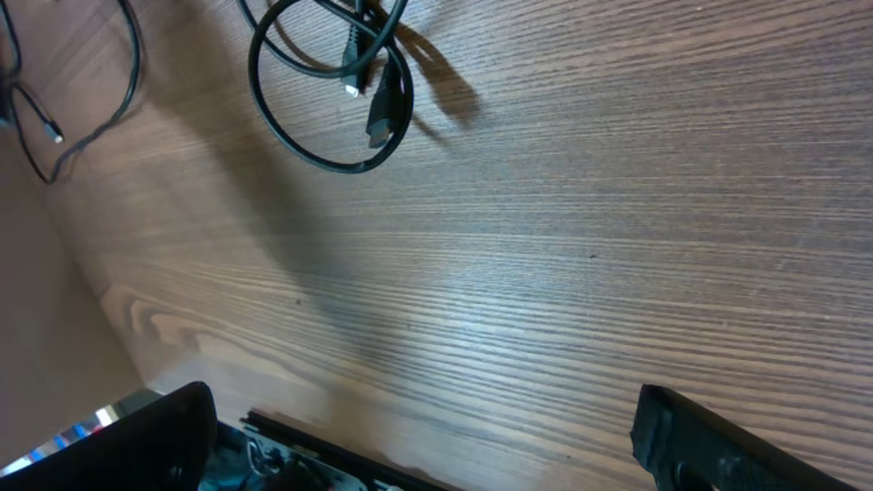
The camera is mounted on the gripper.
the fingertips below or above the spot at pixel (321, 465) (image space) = above
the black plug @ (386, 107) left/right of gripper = left
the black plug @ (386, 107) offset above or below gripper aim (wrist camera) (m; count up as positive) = 0.041
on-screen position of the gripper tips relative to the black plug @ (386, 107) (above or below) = below
